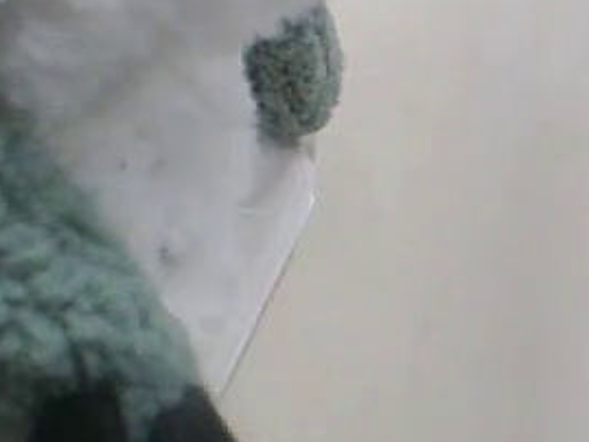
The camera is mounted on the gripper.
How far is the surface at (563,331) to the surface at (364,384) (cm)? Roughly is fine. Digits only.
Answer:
7
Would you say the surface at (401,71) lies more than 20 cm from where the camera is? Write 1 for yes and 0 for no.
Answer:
1
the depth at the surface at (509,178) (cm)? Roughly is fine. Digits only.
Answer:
33
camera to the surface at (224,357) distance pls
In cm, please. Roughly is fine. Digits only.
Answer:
24
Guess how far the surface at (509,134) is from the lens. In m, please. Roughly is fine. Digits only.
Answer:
0.34
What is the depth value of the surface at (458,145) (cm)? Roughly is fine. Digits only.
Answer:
33
